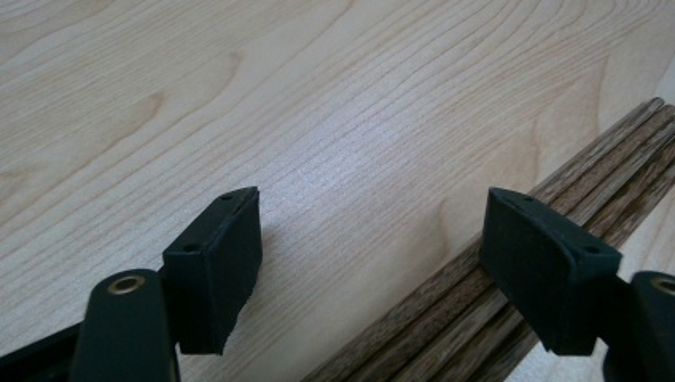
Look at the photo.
Checking: how far is the sticks near (478, 303) from my camera right now (mm)?
101 mm.
Which is more close to camera, the point at (62, 115) or the point at (322, 21)?
The point at (62, 115).
In this picture, how far from the camera is the point at (550, 83) (mm)?
141 mm.
Along the viewing direction, how far away is the point at (381, 338) (mm)?
96 mm.
Please determine how far apart the point at (381, 338) and the sticks near (478, 303) are. (in mm)
31 mm.
Length of the straight line joining the point at (550, 83) and the point at (5, 174) (mm)?
200 mm.
is the camera less than 60 mm away from the point at (5, 174)
Answer yes or no.
No.
